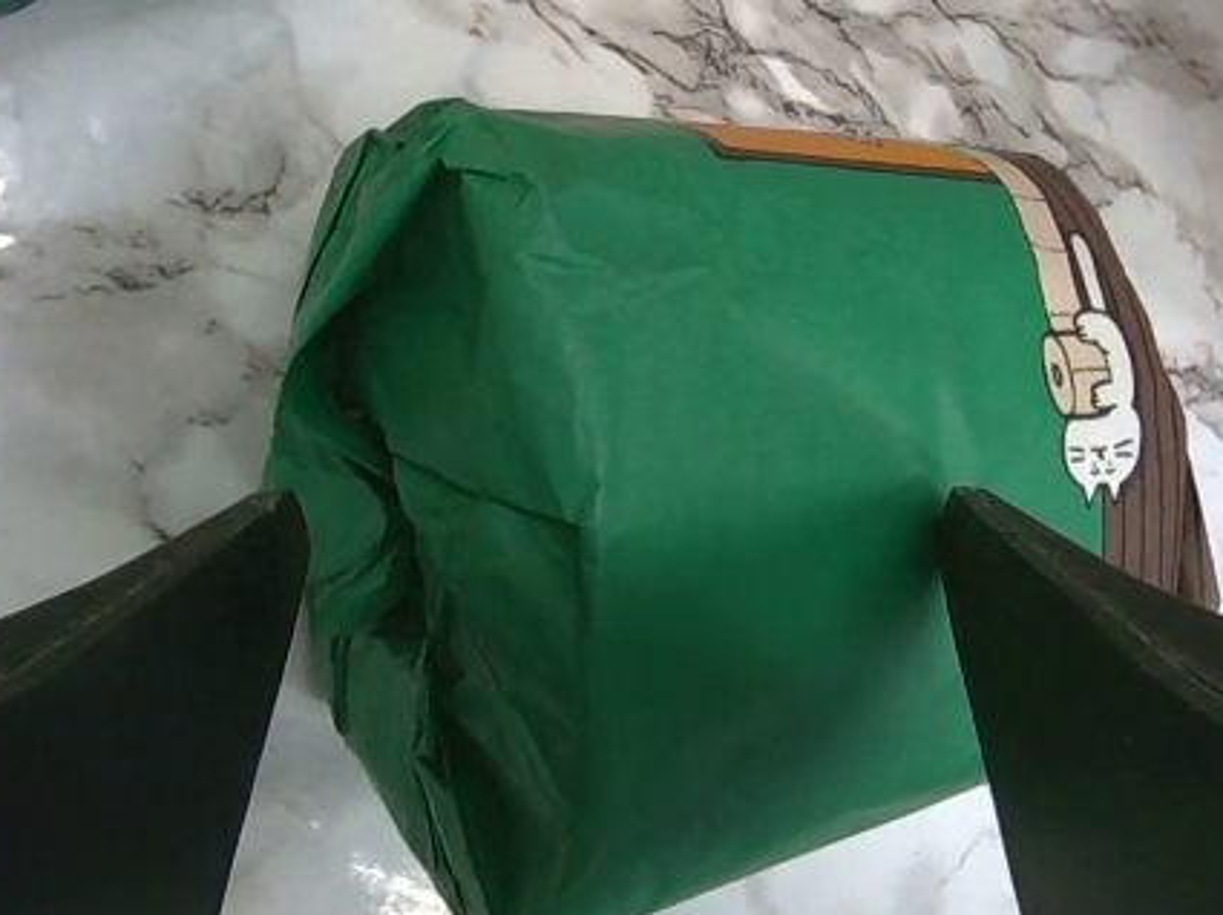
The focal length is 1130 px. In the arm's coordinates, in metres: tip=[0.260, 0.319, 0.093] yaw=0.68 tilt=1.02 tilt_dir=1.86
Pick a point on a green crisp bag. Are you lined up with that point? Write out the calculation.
Green crisp bag: at (643, 395)
Where the gripper would land if lowered straight down: (615, 524)
Gap right in the picture ~ -0.010 m, after correcting for the viewing angle (in raw pixels, the point is right of the landing spot)
Gap up in the picture ~ 0.016 m
Picture right, in the arm's axes = (cos(yaw), sin(yaw)) = (cos(0.68), sin(0.68)) = (0.778, 0.629)
Picture up, in the arm's axes = (-sin(yaw), cos(yaw)) = (-0.629, 0.778)
Move = gap right * picture right + gap up * picture up = -0.010 * (0.778, 0.629) + 0.016 * (-0.629, 0.778) = (-0.018, 0.006) m
Target = tip + move = (0.260, 0.319) + (-0.018, 0.006) = (0.242, 0.325) m
Length of the move = sqrt((-0.018)**2 + 0.006**2) = 0.019 m
Lined up (within 0.02 m)? 0.019 < 0.02, so yes
